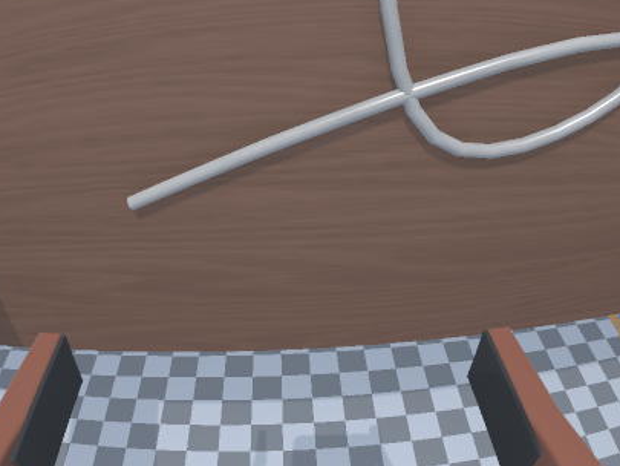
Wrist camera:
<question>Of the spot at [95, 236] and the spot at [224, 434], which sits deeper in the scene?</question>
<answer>spot at [224, 434]</answer>
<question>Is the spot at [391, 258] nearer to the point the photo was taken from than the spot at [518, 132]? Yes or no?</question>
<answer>No.</answer>
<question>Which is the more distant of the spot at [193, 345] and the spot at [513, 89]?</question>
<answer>spot at [193, 345]</answer>
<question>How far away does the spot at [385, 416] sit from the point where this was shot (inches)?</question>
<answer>23.5</answer>
